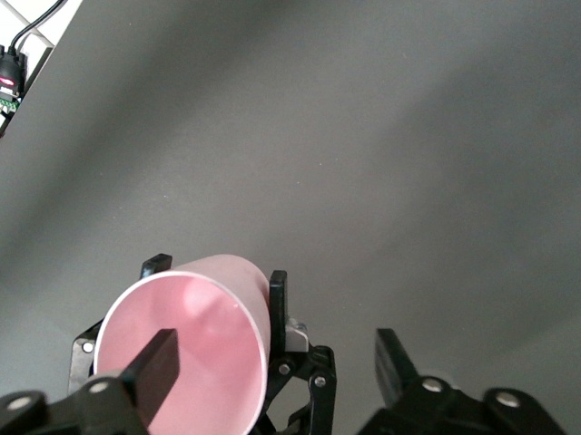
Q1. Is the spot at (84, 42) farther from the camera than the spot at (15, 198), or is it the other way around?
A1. the spot at (15, 198)

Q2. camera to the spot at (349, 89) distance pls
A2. approximately 45.4 centimeters

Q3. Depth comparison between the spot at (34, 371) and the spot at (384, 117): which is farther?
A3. the spot at (34, 371)

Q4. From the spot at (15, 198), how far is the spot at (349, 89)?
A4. approximately 56.3 centimeters

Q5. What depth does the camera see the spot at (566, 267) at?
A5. approximately 50.3 centimeters

